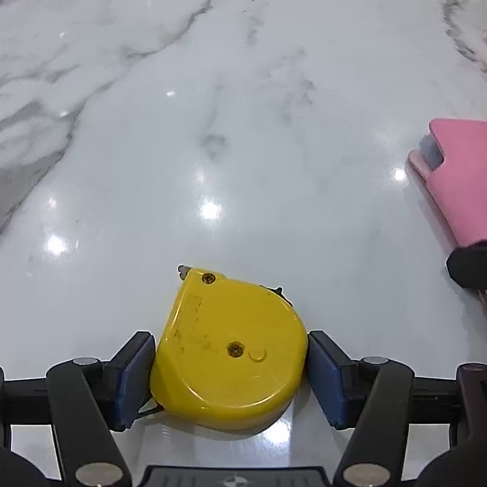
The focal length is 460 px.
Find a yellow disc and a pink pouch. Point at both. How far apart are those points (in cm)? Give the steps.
Yellow disc: pixel (227, 366), depth: about 14.0 cm
Pink pouch: pixel (478, 174), depth: about 19.7 cm
Gap in the image plane: about 14.0 cm
Depth gap = 19.7 - 14.0 = 5.7 cm
Total distance = sqrt(gap in the image plane^2 + depth gap^2) = sqrt(14.0^2 + 5.7^2) = 15.1 cm
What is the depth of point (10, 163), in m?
0.23
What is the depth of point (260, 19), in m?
0.32
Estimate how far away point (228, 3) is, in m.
0.34
